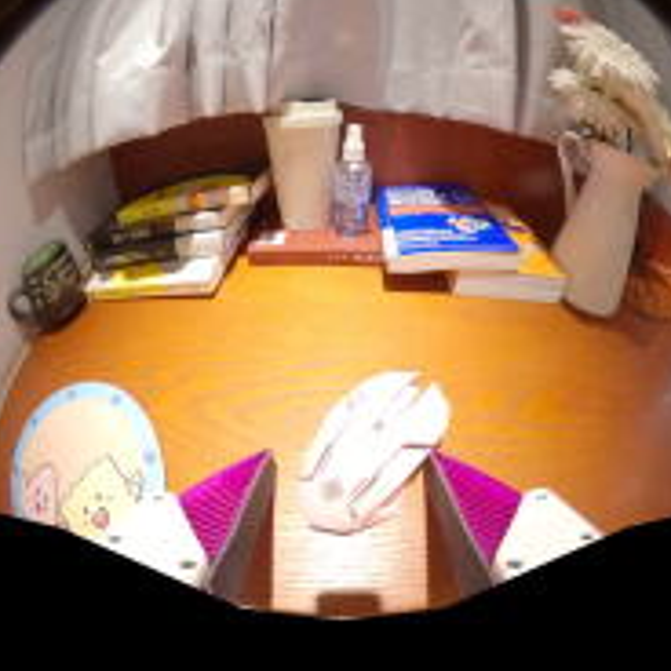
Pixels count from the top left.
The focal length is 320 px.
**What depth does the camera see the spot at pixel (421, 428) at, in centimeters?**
18.6 cm

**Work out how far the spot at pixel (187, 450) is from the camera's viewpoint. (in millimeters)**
208 mm

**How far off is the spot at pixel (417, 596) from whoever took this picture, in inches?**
5.3 in

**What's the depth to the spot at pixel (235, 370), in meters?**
0.262 m

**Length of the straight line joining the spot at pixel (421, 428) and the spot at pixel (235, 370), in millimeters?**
160 mm

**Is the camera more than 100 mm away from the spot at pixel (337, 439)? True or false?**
true

